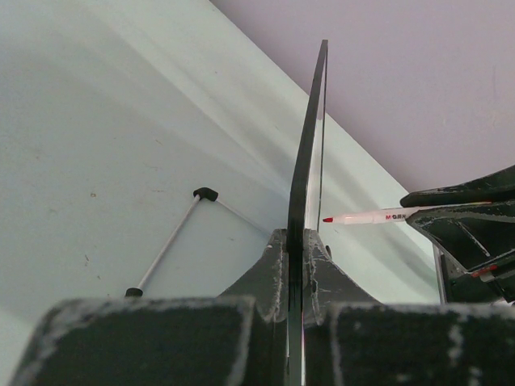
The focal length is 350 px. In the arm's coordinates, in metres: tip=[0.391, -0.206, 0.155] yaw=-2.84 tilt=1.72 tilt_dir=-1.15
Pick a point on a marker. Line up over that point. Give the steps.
Marker: pixel (369, 217)
Going straight down, the gripper lands at: (154, 366)
Gap right in the picture ≈ 0.081 m
Gap up in the picture ≈ 0.083 m
Picture right, in the arm's axes = (cos(yaw), sin(yaw)) = (cos(-2.84), sin(-2.84)) = (-0.955, -0.297)
Picture up, in the arm's axes = (-sin(yaw), cos(yaw)) = (0.297, -0.955)
Move = gap right × picture right + gap up × picture up = 0.081 × (-0.955, -0.297) + 0.083 × (0.297, -0.955) = (-0.053, -0.103) m
New position = tip + move = (0.391, -0.206) + (-0.053, -0.103) = (0.338, -0.309) m
Distance to move = √((-0.053)² + (-0.103)²) = 0.116 m
Lined up before moving (within 0.02 m)? 0.116 ≥ 0.02, so no
